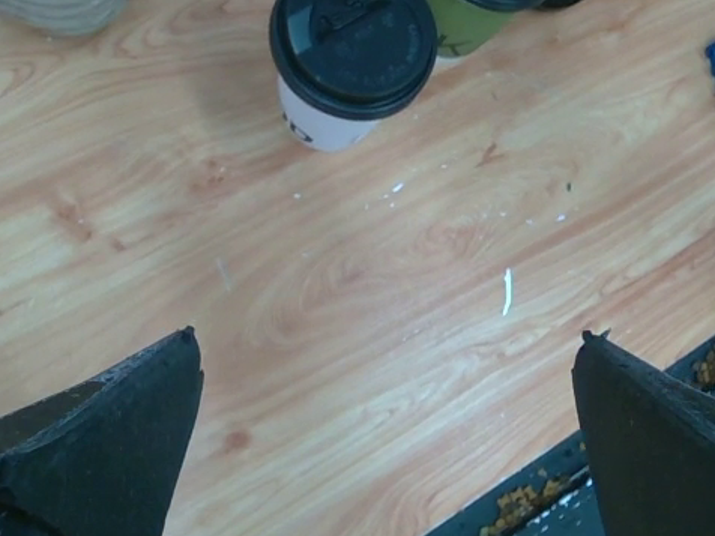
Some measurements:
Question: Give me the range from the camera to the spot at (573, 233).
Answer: about 47.4 centimeters

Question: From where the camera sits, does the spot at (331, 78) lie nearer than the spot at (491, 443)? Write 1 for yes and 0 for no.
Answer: 1

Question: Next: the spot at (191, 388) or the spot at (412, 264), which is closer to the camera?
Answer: the spot at (191, 388)

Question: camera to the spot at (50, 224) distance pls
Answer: about 40.5 centimeters

